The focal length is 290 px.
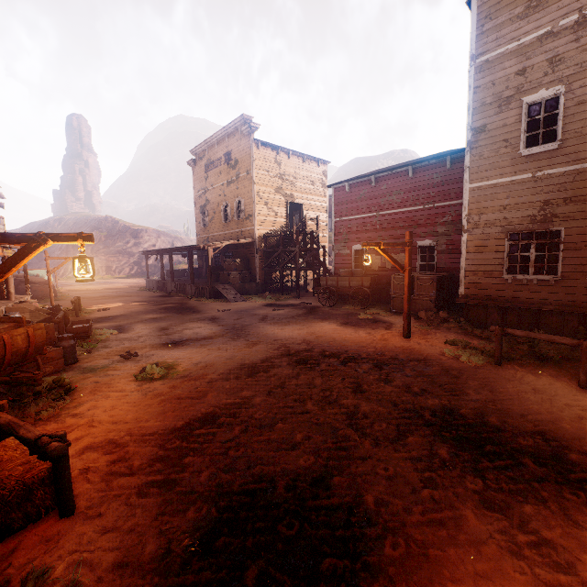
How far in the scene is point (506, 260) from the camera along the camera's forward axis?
9.70 meters

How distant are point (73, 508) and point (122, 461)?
0.80 meters

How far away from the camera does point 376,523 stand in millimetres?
2924

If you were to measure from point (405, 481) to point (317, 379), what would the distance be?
311 cm

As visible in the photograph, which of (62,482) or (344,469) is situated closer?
(62,482)

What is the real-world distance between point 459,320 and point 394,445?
828cm

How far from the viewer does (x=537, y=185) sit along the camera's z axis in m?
8.95

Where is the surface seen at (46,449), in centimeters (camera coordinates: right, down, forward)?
(-235, 149, 279)

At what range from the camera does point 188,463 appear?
3.86m

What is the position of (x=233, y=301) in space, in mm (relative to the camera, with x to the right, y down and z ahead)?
(-3764, 489, 18391)

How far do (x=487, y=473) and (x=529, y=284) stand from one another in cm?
811

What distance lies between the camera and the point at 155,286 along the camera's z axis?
2750cm

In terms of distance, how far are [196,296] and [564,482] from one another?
2026 cm

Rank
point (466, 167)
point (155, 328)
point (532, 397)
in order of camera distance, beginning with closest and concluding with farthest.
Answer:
point (532, 397)
point (466, 167)
point (155, 328)

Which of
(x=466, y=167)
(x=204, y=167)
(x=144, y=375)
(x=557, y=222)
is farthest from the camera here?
(x=204, y=167)

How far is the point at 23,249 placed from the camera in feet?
13.0

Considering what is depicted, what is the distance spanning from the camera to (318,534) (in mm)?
2814

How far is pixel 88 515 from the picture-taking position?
3107mm

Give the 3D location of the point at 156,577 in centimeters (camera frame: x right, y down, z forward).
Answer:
(-115, 239, 247)

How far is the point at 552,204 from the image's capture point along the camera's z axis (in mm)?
8750

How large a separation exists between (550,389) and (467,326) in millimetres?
4596

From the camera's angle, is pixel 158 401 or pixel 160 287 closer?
pixel 158 401
